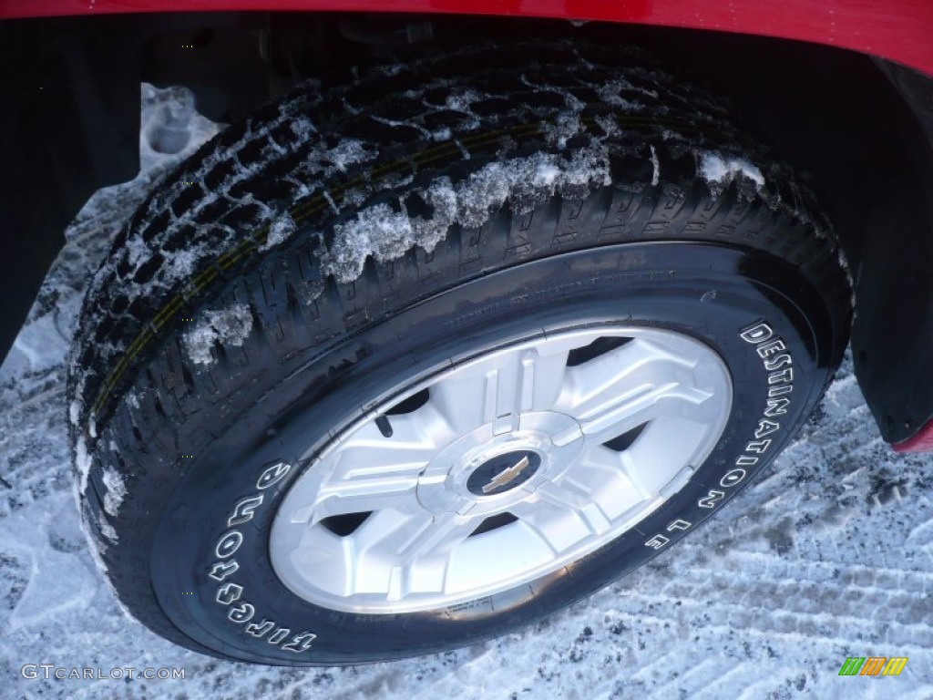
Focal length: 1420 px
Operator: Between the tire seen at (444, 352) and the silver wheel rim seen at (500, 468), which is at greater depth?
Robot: The silver wheel rim
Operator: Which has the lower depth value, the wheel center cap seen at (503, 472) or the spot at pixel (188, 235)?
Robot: The spot at pixel (188, 235)
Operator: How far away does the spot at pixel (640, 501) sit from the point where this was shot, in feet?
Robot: 5.1 feet
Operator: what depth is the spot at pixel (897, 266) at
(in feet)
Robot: 4.8 feet
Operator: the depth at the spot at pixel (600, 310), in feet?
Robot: 4.2 feet
